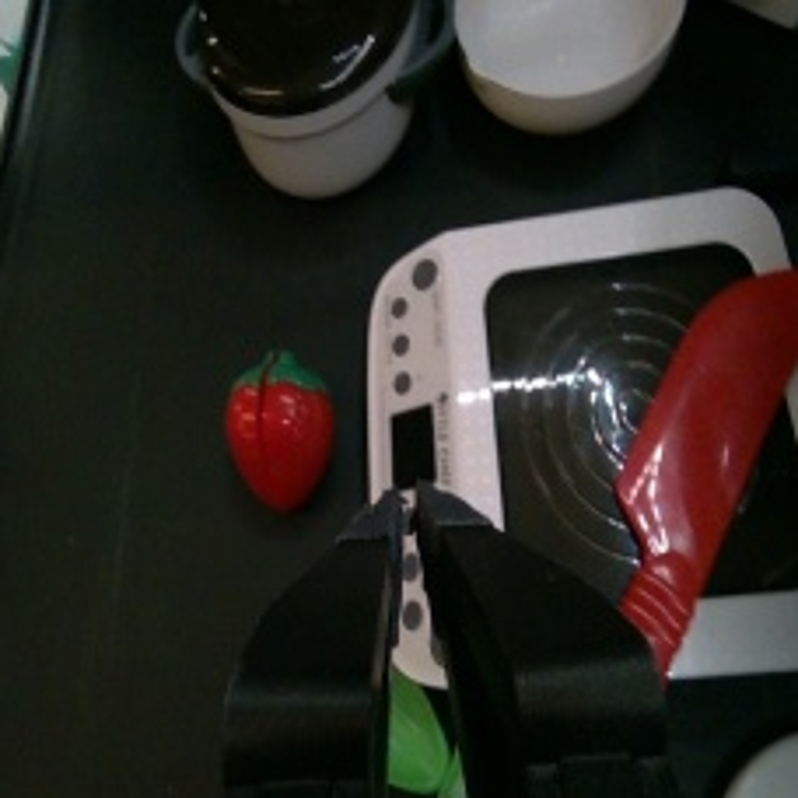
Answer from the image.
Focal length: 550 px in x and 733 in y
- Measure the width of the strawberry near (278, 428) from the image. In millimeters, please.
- 47 millimeters
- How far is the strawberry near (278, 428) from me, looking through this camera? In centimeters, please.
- 23.2 centimeters
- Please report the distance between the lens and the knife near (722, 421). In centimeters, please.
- 20.9 centimeters
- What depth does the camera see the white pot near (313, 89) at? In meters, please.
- 0.264 meters
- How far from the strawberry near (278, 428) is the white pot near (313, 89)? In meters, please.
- 0.128 meters
